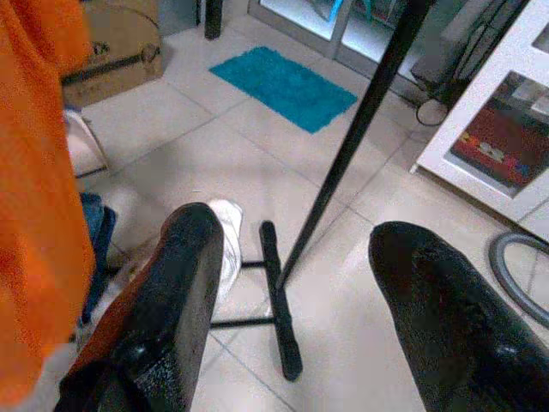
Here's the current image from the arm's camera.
Prompt: Of the two, the spot at x=417, y=165 and the spot at x=241, y=254, which is closest to the camera?
Response: spot at x=241, y=254

Prompt: Guess how far the spot at x=515, y=43 is from the lens. Use inches. A rough figure will do. Digits only.
Response: 32

Prompt: is there a cardboard box here
Response: Yes

